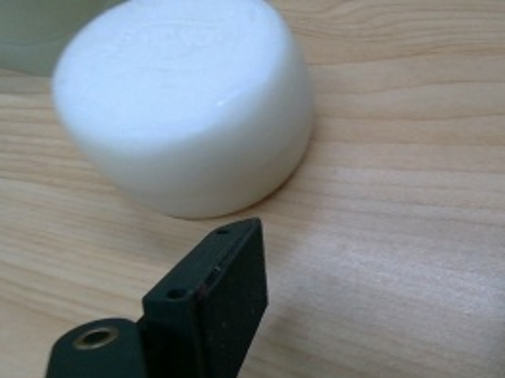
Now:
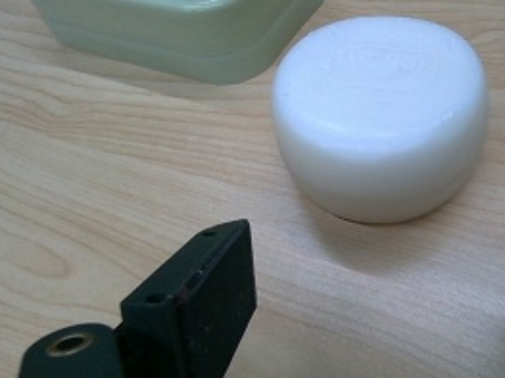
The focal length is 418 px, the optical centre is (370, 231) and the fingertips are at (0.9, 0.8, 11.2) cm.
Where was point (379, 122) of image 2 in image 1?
[161, 106]
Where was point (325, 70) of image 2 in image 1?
[111, 52]
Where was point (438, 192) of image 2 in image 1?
[255, 179]
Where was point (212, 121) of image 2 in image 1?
[37, 118]
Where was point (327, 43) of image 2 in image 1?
[120, 21]
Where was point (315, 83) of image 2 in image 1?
[98, 68]
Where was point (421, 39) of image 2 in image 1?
[222, 10]
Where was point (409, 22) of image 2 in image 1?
out of view
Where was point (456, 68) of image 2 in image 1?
[256, 40]
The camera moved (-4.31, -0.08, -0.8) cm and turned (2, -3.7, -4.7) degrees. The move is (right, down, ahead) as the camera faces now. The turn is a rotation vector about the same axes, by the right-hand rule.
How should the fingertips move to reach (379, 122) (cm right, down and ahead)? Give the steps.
Same point in image 1: (161, 106)
Lens distortion: small
With the camera's turn undone = (161, 106) rotated by (-2, 3.7, 4.7) degrees = (205, 110)
Shift in x = 205 − 379 = -174 px
Pixels from centre = 205 − 370 = -165 px
Depth = (focal length × move right − pixels from centre × move ahead) ÷ shift = (418 × (-4.31) − (-165) × (-0.8)) ÷ (-174) = (-1801.58 − 132) ÷ (-174) = -1933.58 ÷ (-174) = 11.1 cm
Right of the camera = (x − centre x) × depth ÷ focal length = (379 − 370) × 11.1 ÷ 418 = 0.2 cm
Down from the camera = (y − centre y) × depth ÷ focal length = (122 − 231) × 11.1 ÷ 418 = -2.9 cm
Offset = (right, down, depth) − fingertips = (0.2, -2.9, 11.1) − (0.9, 0.8, 11.2) = (-0.7, -3.7, -0.1) cm
Would the fingertips close on that exact spot? no
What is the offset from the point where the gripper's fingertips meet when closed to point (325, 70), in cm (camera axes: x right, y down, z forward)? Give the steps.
Same point in image 1: (111, 52)
Lens distortion: small
With the camera's turn undone = (111, 52) rotated by (-2, 3.7, 4.7) degrees = (164, 57)
Shift in x = 164 − 325 = -161 px
Pixels from centre = 164 − 370 = -206 px
Depth = (focal length × move right − pixels from centre × move ahead) ÷ shift = (418 × (-4.31) − (-206) × (-0.8)) ÷ (-161) = (-1801.58 − 164.8) ÷ (-161) = -1966.38 ÷ (-161) = 12.2 cm
Right of the camera = (x − centre x) × depth ÷ focal length = (325 − 370) × 12.2 ÷ 418 = -1.3 cm
Down from the camera = (y − centre y) × depth ÷ focal length = (70 − 231) × 12.2 ÷ 418 = -4.7 cm
Offset = (right, down, depth) − fingertips = (-1.3, -4.7, 12.2) − (0.9, 0.8, 11.2) = (-2.2, -5.5, 1.0) cm
Would the fingertips close on that exact spot? no
